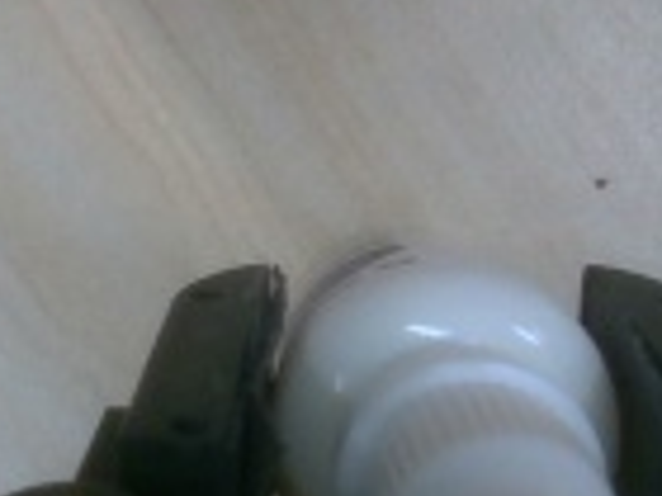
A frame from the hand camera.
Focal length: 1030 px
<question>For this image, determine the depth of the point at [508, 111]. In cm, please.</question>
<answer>about 13.7 cm</answer>
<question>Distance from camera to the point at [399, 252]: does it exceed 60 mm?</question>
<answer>yes</answer>
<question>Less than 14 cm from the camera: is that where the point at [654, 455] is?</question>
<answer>yes</answer>
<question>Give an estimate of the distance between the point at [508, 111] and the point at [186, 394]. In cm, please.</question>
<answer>about 7.3 cm</answer>
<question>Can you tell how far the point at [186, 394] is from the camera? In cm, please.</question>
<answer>about 8.0 cm</answer>
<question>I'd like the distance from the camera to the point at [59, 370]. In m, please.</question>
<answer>about 0.138 m</answer>
